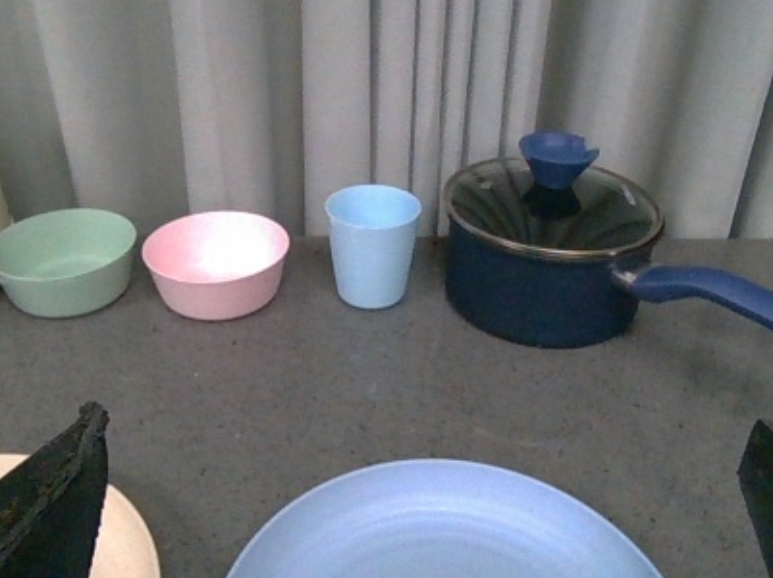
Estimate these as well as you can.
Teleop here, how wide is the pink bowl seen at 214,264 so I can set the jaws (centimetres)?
11.1 cm.
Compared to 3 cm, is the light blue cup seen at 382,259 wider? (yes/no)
Yes.
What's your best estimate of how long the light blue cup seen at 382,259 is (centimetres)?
10.2 cm.
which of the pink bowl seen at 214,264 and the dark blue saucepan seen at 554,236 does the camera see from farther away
The pink bowl.
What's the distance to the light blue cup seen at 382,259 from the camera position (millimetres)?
590 mm.
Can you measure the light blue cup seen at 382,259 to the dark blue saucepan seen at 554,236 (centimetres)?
12.9 cm.
